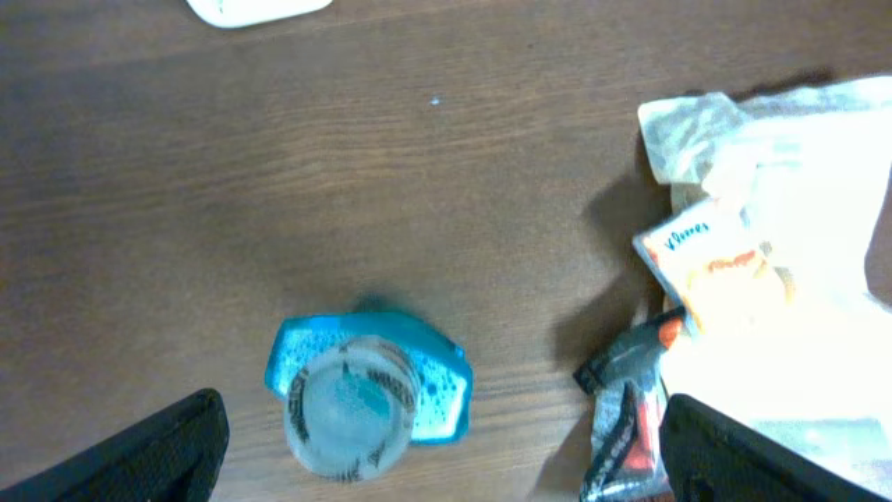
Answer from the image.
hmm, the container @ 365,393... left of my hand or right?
left

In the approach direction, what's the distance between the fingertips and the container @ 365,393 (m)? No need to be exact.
0.01 meters

